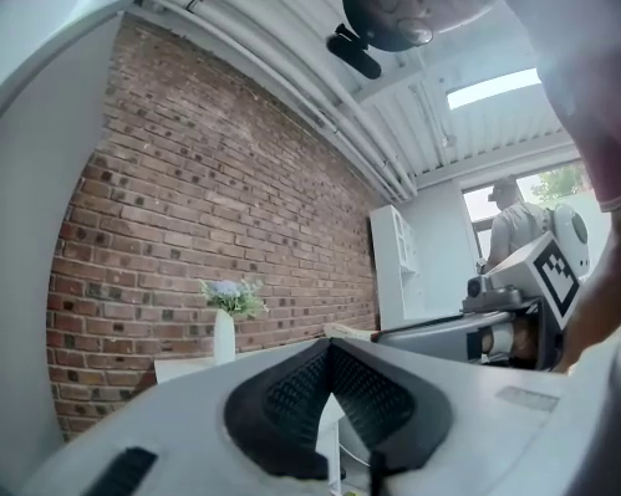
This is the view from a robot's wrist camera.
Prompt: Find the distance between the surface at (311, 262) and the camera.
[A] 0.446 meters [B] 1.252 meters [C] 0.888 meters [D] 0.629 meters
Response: B

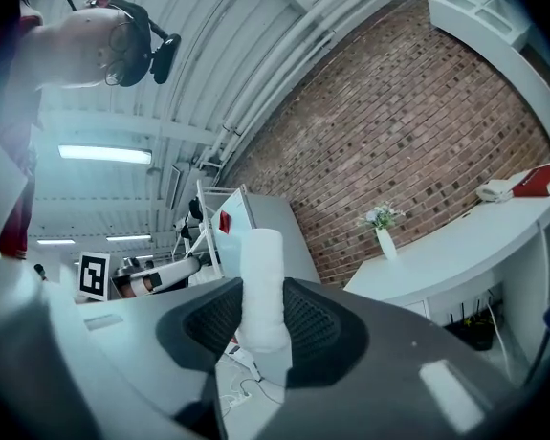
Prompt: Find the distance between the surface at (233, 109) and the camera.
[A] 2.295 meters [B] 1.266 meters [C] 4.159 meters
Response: B

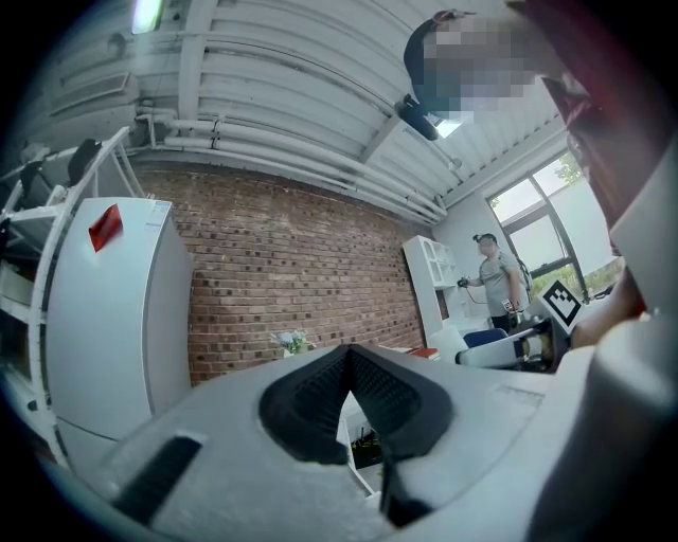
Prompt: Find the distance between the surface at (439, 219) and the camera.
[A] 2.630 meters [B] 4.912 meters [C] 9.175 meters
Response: A

